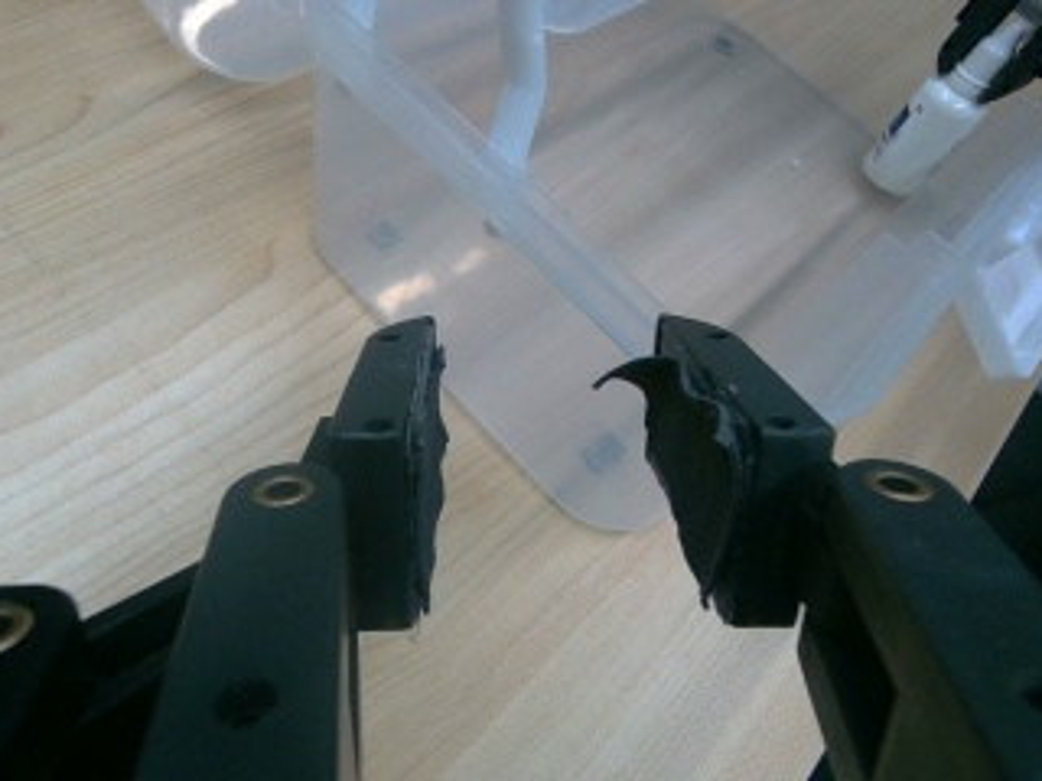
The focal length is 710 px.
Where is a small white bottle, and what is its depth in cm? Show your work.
Pixel: (939, 118)
Edge pixels: (926, 81), (974, 125)
Apparent size = √((974 − 926)² + (125 − 81)²) = 65 px
Actual size ≈ 3.0 cm
Distance from the camera = focal length × actual size / apparent size = 710 × 3.0 / 65 = 32.8 cm
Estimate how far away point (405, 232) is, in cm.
22.1
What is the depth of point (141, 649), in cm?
6.7
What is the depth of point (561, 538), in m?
0.237
